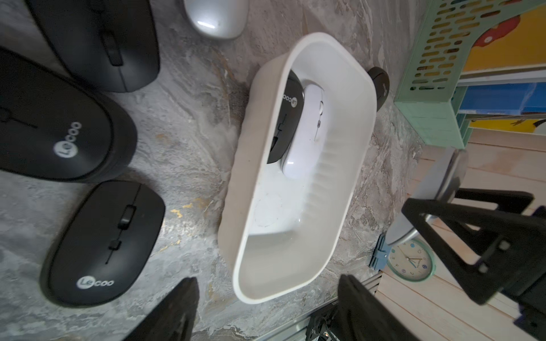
Prompt: Please determine whether the spot at pixel (449, 306) is closer to the camera than the spot at pixel (76, 284).
Response: No.

Prompt: Work out whether the spot at pixel (415, 305) or the spot at pixel (467, 285) is the more distant one.
Response: The spot at pixel (415, 305).

Prompt: Along the viewing direction, how far away is the spot at pixel (237, 136) (centimeters)? Round it. Write numbers in words.
Response: Twenty centimetres.

Prompt: At what distance from the camera does the spot at pixel (310, 167) appear (centimeters)? Round it. Write numbers in words.
Response: Twenty-six centimetres.

Prompt: Camera distance of the spot at pixel (136, 89) (centimeters)? Round it. Write numbers in words.
Response: Thirteen centimetres.

Prompt: Distance, the spot at pixel (449, 306) to the spot at pixel (310, 167) (centimeters)? Round it. Write numbers in words.
Response: Sixty-nine centimetres.

Prompt: How far off is the spot at pixel (467, 285) from the spot at pixel (237, 136) (centimeters)? Round it. Write numbers in words.
Response: Twenty-two centimetres.

